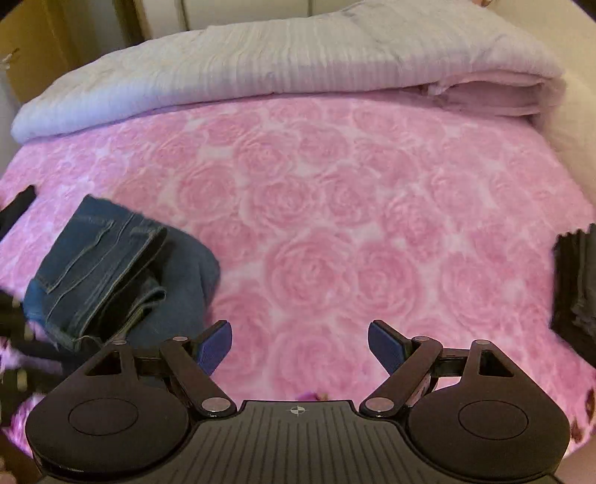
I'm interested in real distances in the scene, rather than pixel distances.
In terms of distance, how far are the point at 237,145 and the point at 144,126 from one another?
291mm

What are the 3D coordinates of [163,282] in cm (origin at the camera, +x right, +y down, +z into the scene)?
(-17.1, 2.4, 33.7)

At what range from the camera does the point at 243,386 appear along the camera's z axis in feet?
0.938

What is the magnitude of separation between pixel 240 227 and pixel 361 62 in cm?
47.1

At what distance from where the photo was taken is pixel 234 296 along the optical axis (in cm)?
34.1

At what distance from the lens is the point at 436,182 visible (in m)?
0.422

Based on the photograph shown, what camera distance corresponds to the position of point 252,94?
0.565 m

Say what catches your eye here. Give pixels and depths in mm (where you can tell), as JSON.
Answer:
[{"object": "jeans", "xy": [115, 268]}, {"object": "bed", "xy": [335, 208], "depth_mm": 404}]

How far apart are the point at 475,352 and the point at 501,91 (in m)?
0.827

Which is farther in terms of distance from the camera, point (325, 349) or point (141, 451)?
point (325, 349)

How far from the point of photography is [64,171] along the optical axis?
0.514m

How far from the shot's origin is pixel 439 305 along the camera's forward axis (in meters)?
0.322

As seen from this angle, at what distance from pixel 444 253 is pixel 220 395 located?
379mm

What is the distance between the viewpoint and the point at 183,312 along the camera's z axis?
31.8cm

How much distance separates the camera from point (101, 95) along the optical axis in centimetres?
54.1

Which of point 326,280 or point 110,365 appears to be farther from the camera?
point 326,280

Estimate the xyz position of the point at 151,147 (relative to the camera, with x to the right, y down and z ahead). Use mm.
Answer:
(-308, -251, 507)

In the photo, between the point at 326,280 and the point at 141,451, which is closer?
the point at 141,451
